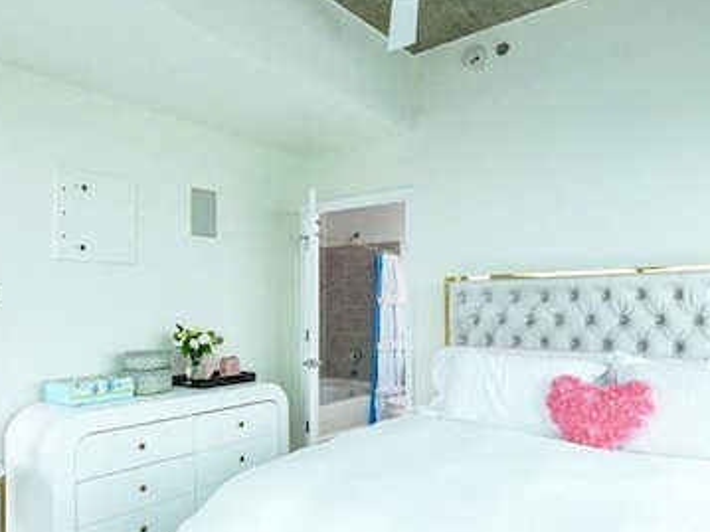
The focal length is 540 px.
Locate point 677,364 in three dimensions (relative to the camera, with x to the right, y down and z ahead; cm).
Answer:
(121, 40, 228)

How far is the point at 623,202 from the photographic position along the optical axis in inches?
115

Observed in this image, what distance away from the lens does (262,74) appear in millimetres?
2626

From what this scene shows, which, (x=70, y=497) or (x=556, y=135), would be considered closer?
(x=70, y=497)

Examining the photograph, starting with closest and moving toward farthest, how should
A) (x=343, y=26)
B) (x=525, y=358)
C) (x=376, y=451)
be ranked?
(x=376, y=451) < (x=525, y=358) < (x=343, y=26)

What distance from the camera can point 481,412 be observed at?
2.46m

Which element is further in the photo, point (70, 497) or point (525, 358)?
point (525, 358)

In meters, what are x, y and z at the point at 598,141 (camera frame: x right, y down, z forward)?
(1.17, -0.60, 3.01)

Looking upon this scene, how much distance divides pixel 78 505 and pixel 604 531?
1955mm

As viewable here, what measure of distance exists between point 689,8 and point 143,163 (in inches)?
109

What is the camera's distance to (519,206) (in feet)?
10.5

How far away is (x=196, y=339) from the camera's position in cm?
308

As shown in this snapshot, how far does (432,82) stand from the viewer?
11.7 ft

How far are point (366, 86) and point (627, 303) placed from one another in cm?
175

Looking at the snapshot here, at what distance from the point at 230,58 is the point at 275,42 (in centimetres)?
25

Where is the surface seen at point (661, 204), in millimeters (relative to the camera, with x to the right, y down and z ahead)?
(1391, -264, 2829)

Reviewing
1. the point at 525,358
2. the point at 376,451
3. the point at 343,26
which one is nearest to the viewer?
the point at 376,451

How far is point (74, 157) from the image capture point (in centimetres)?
268

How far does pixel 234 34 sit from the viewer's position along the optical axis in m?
2.35

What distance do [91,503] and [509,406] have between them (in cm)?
186

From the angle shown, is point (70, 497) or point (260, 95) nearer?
point (70, 497)

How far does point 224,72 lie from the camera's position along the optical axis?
2.59m

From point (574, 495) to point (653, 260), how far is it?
164 cm
